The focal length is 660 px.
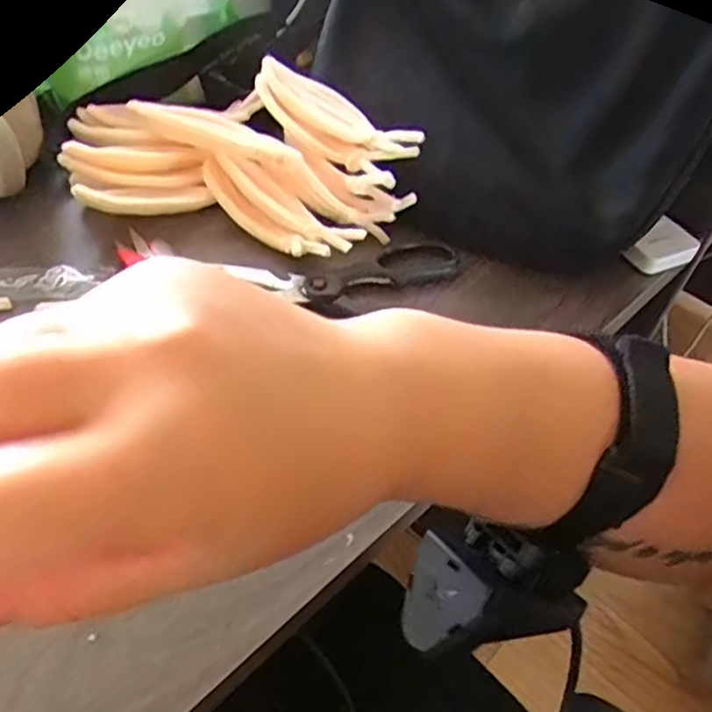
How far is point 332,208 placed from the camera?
49.0cm

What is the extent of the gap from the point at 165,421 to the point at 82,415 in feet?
0.050

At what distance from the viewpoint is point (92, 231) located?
0.498 meters

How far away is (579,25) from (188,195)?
29.7 centimetres

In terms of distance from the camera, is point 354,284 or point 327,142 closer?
point 354,284

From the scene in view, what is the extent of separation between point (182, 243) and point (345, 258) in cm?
12.1

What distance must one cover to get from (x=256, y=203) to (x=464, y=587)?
1.131 feet

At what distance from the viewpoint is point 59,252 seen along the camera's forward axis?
493mm

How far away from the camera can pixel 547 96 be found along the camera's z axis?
1.721 ft

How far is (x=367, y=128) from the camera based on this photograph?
49.7 cm

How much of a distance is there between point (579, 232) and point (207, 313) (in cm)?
42.8

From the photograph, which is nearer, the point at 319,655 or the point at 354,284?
the point at 354,284

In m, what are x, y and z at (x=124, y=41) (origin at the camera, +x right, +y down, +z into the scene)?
(-0.187, -0.254, 0.532)

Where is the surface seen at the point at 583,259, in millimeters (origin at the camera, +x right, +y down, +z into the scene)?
(183, -77, 531)

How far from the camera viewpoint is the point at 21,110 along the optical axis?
0.493 metres

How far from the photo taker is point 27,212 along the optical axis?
0.507 m

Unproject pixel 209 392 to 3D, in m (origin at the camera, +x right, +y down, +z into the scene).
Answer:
(-0.029, 0.007, 0.132)

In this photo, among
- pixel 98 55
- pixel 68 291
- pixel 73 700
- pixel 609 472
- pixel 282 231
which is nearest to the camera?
pixel 609 472

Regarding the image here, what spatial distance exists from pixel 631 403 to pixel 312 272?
0.888 feet

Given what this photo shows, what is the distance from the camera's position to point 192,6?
21.95 inches

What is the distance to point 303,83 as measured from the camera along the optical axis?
511 millimetres

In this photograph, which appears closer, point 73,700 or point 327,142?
point 73,700

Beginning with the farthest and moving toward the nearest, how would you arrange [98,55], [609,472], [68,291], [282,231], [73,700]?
1. [98,55]
2. [282,231]
3. [68,291]
4. [73,700]
5. [609,472]
